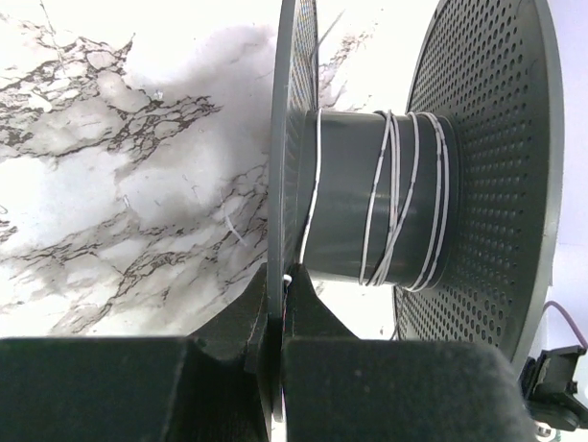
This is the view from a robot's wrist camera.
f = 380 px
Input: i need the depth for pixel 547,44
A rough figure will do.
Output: 9 cm
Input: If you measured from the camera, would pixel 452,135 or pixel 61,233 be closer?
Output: Pixel 452,135
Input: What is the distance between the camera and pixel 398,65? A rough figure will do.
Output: 34 cm
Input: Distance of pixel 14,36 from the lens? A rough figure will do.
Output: 16 cm
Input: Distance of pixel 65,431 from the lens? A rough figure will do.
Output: 3 cm
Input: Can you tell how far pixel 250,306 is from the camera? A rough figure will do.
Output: 10 cm
